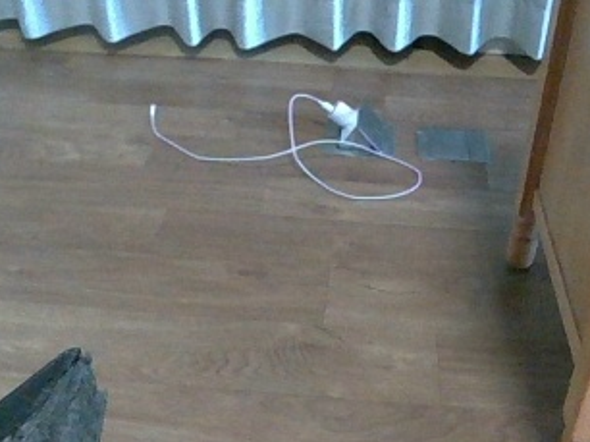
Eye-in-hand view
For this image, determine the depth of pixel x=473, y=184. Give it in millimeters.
approx. 1183 mm
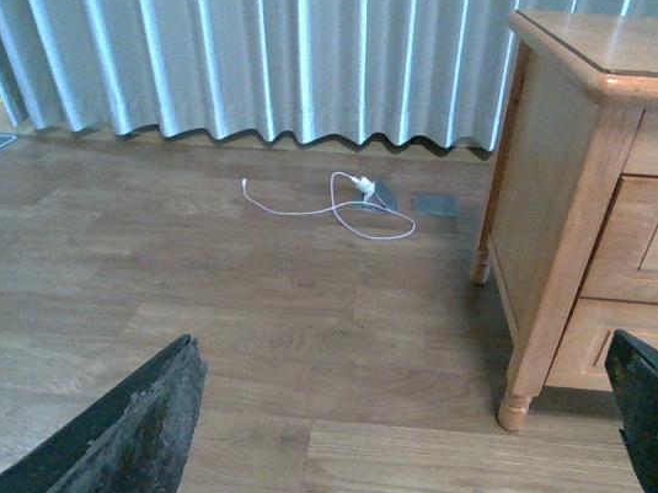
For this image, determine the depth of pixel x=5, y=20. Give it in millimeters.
approx. 1452 mm
